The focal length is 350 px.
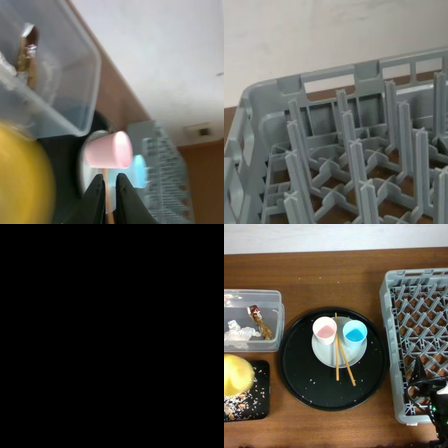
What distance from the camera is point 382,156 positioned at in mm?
391

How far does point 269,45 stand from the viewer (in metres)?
0.591

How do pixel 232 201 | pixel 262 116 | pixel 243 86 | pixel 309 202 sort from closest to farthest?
pixel 232 201 < pixel 309 202 < pixel 262 116 < pixel 243 86

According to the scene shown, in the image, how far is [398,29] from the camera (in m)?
0.603

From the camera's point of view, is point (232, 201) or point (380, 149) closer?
point (232, 201)

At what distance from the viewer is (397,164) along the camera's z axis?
0.379 m

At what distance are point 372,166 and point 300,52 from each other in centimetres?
28.9

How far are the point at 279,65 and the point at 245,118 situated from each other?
0.866 feet

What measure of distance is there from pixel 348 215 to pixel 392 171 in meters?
0.075

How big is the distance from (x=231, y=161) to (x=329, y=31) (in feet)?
1.193

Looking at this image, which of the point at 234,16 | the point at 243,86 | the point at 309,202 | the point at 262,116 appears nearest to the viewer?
the point at 309,202

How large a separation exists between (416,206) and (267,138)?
7.98 inches

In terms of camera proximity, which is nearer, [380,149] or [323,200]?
[323,200]

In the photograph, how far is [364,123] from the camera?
45.5 centimetres

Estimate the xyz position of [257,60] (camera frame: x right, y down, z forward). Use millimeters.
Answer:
(-137, -89, 600)

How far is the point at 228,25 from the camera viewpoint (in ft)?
1.870

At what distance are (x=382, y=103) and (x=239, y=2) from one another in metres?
0.292

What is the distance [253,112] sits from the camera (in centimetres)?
40.3

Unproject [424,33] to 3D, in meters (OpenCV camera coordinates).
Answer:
(0.150, -0.133, 0.612)

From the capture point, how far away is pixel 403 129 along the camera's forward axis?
343 millimetres

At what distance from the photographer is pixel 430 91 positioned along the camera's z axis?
44.2 cm

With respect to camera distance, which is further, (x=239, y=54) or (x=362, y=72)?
(x=239, y=54)

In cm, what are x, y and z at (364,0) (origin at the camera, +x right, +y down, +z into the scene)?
(4.5, -18.0, 57.7)
